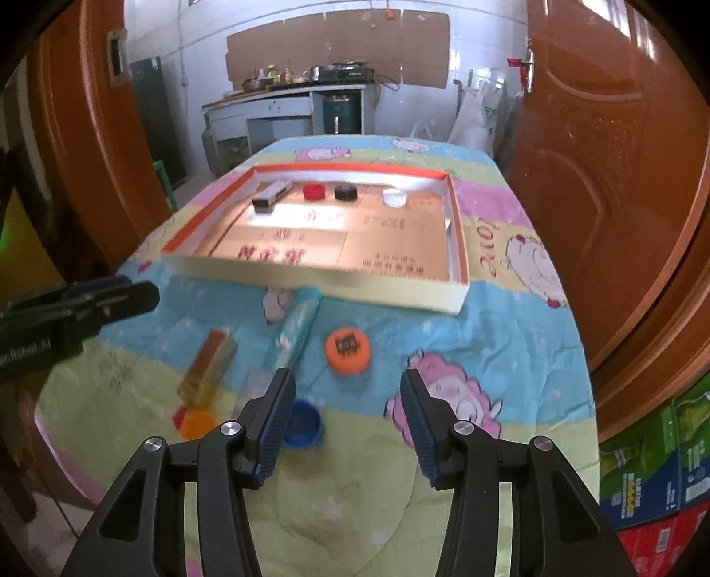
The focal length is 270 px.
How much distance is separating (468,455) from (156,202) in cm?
47.2

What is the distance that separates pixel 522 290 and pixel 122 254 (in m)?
0.499

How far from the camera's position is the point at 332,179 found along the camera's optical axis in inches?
14.71

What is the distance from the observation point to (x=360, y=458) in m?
0.142

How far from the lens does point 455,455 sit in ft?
0.224

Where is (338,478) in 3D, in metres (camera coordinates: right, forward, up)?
(-0.006, 0.134, -0.100)

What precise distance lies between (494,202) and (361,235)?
0.755 feet

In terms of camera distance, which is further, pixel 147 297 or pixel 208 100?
pixel 208 100

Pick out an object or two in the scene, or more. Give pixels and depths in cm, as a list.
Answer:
- plain orange cap (197,423): 14.7 cm
- blue cap (303,423): 15.6 cm

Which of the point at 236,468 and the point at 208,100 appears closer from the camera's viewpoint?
the point at 236,468

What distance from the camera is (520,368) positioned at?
174 mm

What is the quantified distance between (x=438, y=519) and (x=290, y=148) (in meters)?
0.677

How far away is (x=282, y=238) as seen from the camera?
0.929ft

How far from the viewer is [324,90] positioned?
4.365ft

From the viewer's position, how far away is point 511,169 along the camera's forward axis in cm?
86.1

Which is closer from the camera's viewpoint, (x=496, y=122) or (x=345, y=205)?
(x=345, y=205)

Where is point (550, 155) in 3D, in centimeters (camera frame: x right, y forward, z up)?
(59.1, 55.5, 43.9)

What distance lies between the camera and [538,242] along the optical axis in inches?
11.03
